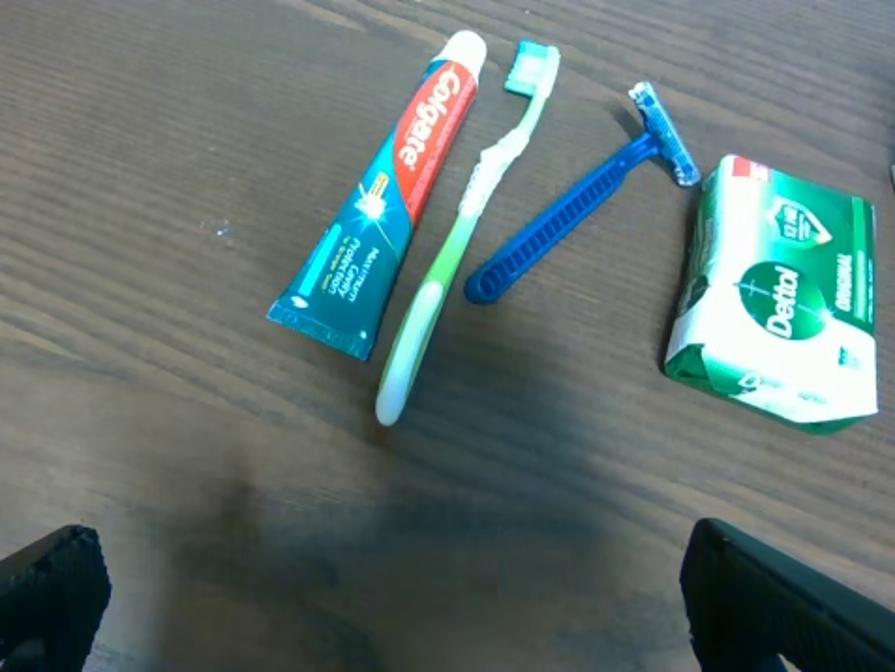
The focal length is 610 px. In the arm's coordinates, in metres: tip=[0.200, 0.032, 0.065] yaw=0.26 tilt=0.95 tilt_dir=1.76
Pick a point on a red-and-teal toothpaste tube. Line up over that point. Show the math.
Red-and-teal toothpaste tube: at (331, 303)
Going straight down, the gripper lands at: (343, 598)
Offset right in the image ~ -0.008 m
Offset up in the image ~ 0.086 m
Image right, in the arm's axes = (cos(yaw), sin(yaw)) = (cos(0.26), sin(0.26)) = (0.966, 0.257)
Image up, in the arm's axes = (-sin(yaw), cos(yaw)) = (-0.257, 0.966)
Move = offset right * image right + offset up * image up = -0.008 * (0.966, 0.257) + 0.086 * (-0.257, 0.966) = (-0.030, 0.081) m
New position = tip + move = (0.200, 0.032) + (-0.030, 0.081) = (0.170, 0.113) m
Length of the move = sqrt((-0.030)**2 + 0.081**2) = 0.086 m
Lined up before moving (within 0.02 m)? 0.086 >= 0.02, so no
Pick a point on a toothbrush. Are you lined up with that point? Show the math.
Toothbrush: at (535, 66)
Going straight down, the gripper lands at: (343, 598)
Offset right in the image ~ 0.073 m
Offset up in the image ~ 0.207 m
Image right, in the arm's axes = (cos(yaw), sin(yaw)) = (cos(0.26), sin(0.26)) = (0.966, 0.257)
Image up, in the arm's axes = (-sin(yaw), cos(yaw)) = (-0.257, 0.966)
Move = offset right * image right + offset up * image up = 0.073 * (0.966, 0.257) + 0.207 * (-0.257, 0.966) = (0.017, 0.219) m
New position = tip + move = (0.200, 0.032) + (0.017, 0.219) = (0.217, 0.251) m
Length of the move = sqrt(0.017**2 + 0.219**2) = 0.220 m
Lined up (within 0.02 m)? 0.220 >= 0.02, so no
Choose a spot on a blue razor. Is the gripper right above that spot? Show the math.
Blue razor: at (661, 141)
Going straight down, the gripper lands at: (343, 598)
Offset right in the image ~ 0.116 m
Offset up in the image ~ 0.165 m
Image right, in the arm's axes = (cos(yaw), sin(yaw)) = (cos(0.26), sin(0.26)) = (0.966, 0.257)
Image up, in the arm's axes = (-sin(yaw), cos(yaw)) = (-0.257, 0.966)
Move = offset right * image right + offset up * image up = 0.116 * (0.966, 0.257) + 0.165 * (-0.257, 0.966) = (0.070, 0.189) m
New position = tip + move = (0.200, 0.032) + (0.070, 0.189) = (0.270, 0.221) m
Length of the move = sqrt(0.070**2 + 0.189**2) = 0.202 m
Lined up (within 0.02 m)? 0.202 >= 0.02, so no
